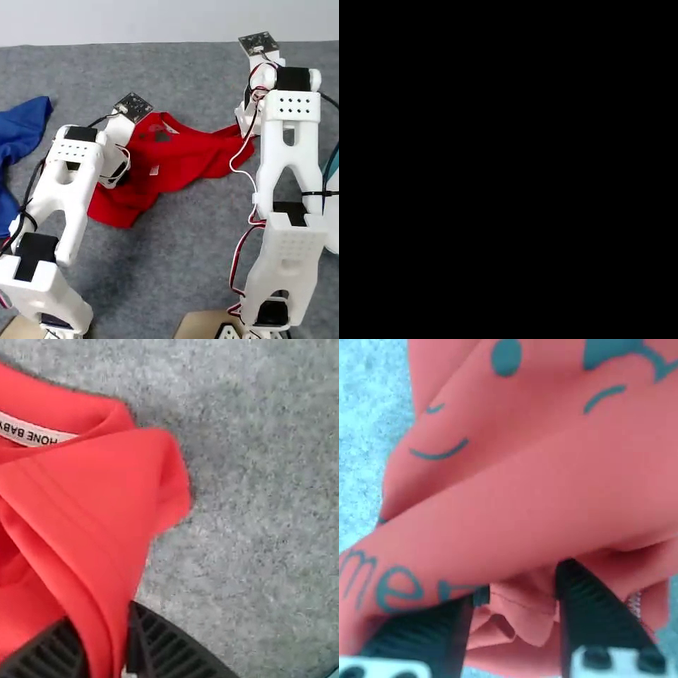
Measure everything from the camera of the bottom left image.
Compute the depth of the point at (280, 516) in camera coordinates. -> 20.7 cm.
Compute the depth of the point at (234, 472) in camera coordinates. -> 20.3 cm.
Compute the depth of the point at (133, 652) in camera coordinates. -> 11.7 cm.
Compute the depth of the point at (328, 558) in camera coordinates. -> 21.2 cm.
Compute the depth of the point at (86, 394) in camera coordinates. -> 19.6 cm.
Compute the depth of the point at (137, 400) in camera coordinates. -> 19.6 cm.
